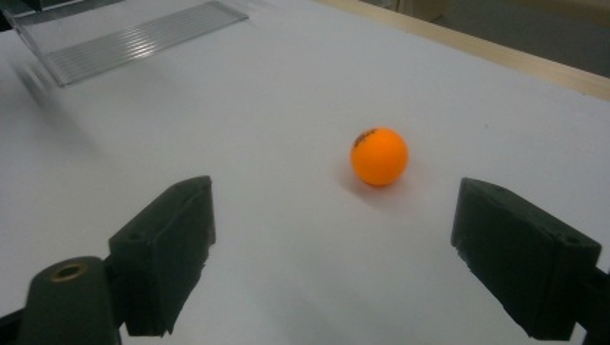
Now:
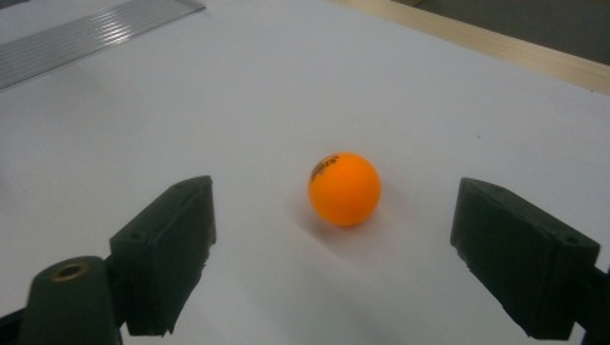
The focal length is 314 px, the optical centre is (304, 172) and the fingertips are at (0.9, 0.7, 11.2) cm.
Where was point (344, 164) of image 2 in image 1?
[381, 135]
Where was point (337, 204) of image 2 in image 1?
[374, 166]
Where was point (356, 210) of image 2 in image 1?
[389, 171]
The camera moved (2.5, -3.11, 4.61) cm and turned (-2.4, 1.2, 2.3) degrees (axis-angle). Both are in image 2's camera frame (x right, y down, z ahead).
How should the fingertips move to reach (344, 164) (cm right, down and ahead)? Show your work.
Match in image 1: (381, 135)
Lens distortion: small
Corrected for the turn = (381, 135) rotated by (2.4, -1.2, -2.3) degrees = (373, 119)
Disparity in y = 119 − 164 = -45 px
Pixels from centre = 119 − 172 = -53 px
Depth = (focal length × move down − pixels from centre × move ahead) / disparity = (314 × (-3.11) − (-53) × 4.61) / (-45) = (-976.54 − (-244.33)) / (-45) = -732.21 / (-45) = 16.3 cm
Right of the camera = (x − centre x) × depth / focal length = (344 − 304) × 16.3 / 314 = 2.1 cm
Down from the camera = (y − centre y) × depth / focal length = (164 − 172) × 16.3 / 314 = -0.4 cm
From the fingertips = (right, down, depth) − fingertips = (2.1, -0.4, 16.3) − (0.9, 0.7, 11.2) = (1.2, -1.1, 5.1) cm
Between the fingers? no
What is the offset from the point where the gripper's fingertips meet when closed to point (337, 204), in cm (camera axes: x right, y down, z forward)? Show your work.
Match in image 1: (374, 166)
Lens distortion: small
Corrected for the turn = (374, 166) rotated by (2.4, -1.2, -2.3) degrees = (367, 150)
Disparity in y = 150 − 204 = -54 px
Pixels from centre = 150 − 172 = -22 px
Depth = (focal length × move down − pixels from centre × move ahead) / disparity = (314 × (-3.11) − (-22) × 4.61) / (-54) = (-976.54 − (-101.42)) / (-54) = -875.12 / (-54) = 16.2 cm
Right of the camera = (x − centre x) × depth / focal length = (337 − 304) × 16.2 / 314 = 1.7 cm
Down from the camera = (y − centre y) × depth / focal length = (204 − 172) × 16.2 / 314 = 1.7 cm
From the fingertips = (right, down, depth) − fingertips = (1.7, 1.7, 16.2) − (0.9, 0.7, 11.2) = (0.8, 1.0, 5.0) cm
Between the fingers? no
